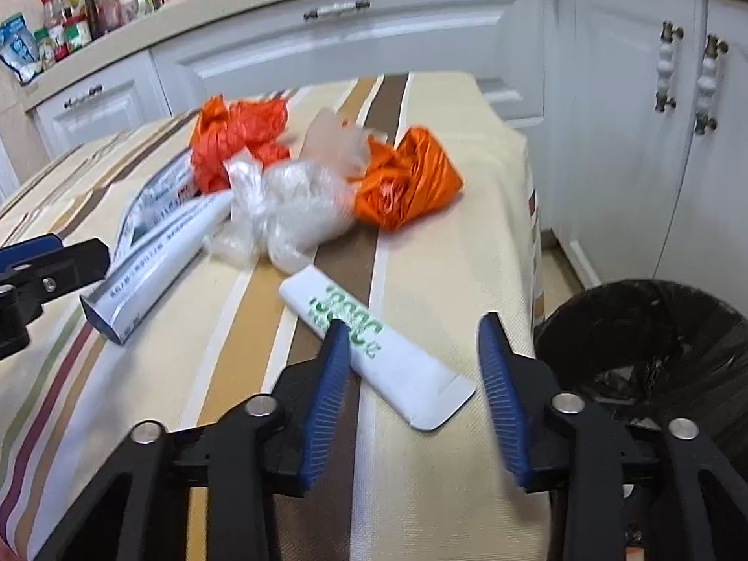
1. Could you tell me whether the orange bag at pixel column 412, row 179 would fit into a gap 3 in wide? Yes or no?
Yes.
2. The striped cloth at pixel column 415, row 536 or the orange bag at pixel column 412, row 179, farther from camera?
The orange bag is further.
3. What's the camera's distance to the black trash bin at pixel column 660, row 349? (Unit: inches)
Its depth is about 14.9 in.
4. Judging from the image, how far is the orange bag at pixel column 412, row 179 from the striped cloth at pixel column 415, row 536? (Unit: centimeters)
About 14.6 cm.
